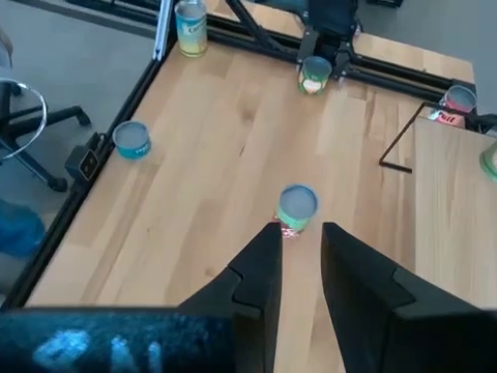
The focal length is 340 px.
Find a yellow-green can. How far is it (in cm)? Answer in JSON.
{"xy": [197, 35], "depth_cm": 73.7}
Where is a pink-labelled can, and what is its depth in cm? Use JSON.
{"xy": [460, 98], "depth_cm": 72.4}
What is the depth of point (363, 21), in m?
2.281
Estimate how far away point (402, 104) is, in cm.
79.3
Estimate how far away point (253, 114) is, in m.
0.718
